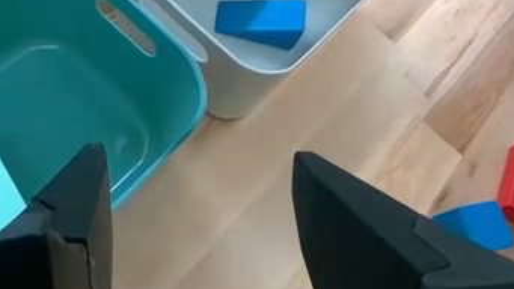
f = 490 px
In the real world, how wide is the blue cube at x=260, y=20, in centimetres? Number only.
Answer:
3.2
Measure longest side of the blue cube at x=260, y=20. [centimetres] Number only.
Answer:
6.5
